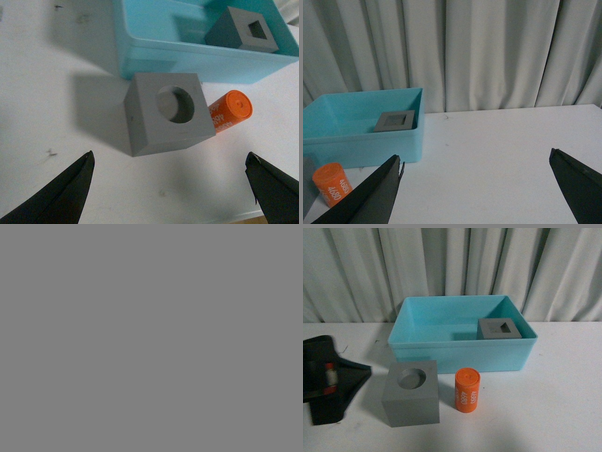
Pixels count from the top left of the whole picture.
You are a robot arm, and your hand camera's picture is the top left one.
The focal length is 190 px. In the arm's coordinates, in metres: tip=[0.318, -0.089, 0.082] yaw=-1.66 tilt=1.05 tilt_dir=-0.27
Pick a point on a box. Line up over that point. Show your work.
Box: pixel (140, 52)
Where the gripper would land: (115, 188)
Gap right in the picture ≈ 0.001 m
Gap up in the picture ≈ 0.154 m
Picture right, in the arm's axes = (cos(yaw), sin(yaw)) = (cos(-1.66), sin(-1.66)) = (-0.089, -0.996)
Picture up, in the arm's axes = (-sin(yaw), cos(yaw)) = (0.996, -0.089)
Move = gap right × picture right + gap up × picture up = 0.001 × (-0.089, -0.996) + 0.154 × (0.996, -0.089) = (0.153, -0.015) m
Goal = tip + move = (0.318, -0.089) + (0.153, -0.015) = (0.471, -0.104) m
Length of the move = √(0.153² + (-0.015)²) = 0.154 m
Already lined up (within 0.02 m)? 0.154 ≥ 0.02, so no
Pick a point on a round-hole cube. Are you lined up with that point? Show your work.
Round-hole cube: pixel (166, 112)
Where the gripper would land: (115, 188)
Gap right in the picture ≈ 0.042 m
Gap up in the picture ≈ 0.081 m
Picture right, in the arm's axes = (cos(yaw), sin(yaw)) = (cos(-1.66), sin(-1.66)) = (-0.089, -0.996)
Picture up, in the arm's axes = (-sin(yaw), cos(yaw)) = (0.996, -0.089)
Move = gap right × picture right + gap up × picture up = 0.042 × (-0.089, -0.996) + 0.081 × (0.996, -0.089) = (0.077, -0.049) m
Goal = tip + move = (0.318, -0.089) + (0.077, -0.049) = (0.395, -0.138) m
Length of the move = √(0.077² + (-0.049)²) = 0.091 m
Lined up (within 0.02 m)? 0.091 ≥ 0.02, so no
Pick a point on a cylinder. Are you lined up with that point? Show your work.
Cylinder: pixel (231, 110)
Where the gripper would land: (115, 188)
Gap right in the picture ≈ 0.128 m
Gap up in the picture ≈ 0.093 m
Picture right, in the arm's axes = (cos(yaw), sin(yaw)) = (cos(-1.66), sin(-1.66)) = (-0.089, -0.996)
Picture up, in the arm's axes = (-sin(yaw), cos(yaw)) = (0.996, -0.089)
Move = gap right × picture right + gap up × picture up = 0.128 × (-0.089, -0.996) + 0.093 × (0.996, -0.089) = (0.081, -0.136) m
Goal = tip + move = (0.318, -0.089) + (0.081, -0.136) = (0.399, -0.225) m
Length of the move = √(0.081² + (-0.136)²) = 0.158 m
Lined up (within 0.02 m)? 0.158 ≥ 0.02, so no
